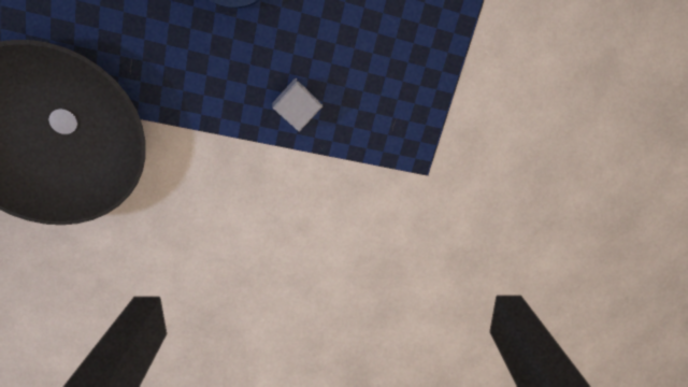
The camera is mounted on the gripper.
Please give distance of the cube at <297, 104> from the bowl at <57, 160>.
0.191 metres
Is the surface at <102, 204> located more distant from the camera compared to the surface at <593, 267>? (yes/no)
no
What distance separates the surface at <72, 306> from the camera?
0.381 metres from the camera.
What's the range from the camera to the cube at <297, 104>?
Roughly 0.323 metres from the viewpoint.
Which is farther from the spot the photo was taken from, the surface at <80, 120> or the surface at <444, 161>?
The surface at <444, 161> is the farther one.
Calculate the distance from the coin at <63, 120> to the surface at <72, 306>.
~0.170 metres
depth from camera for the bowl at <57, 160>
I'd estimate 0.331 metres.
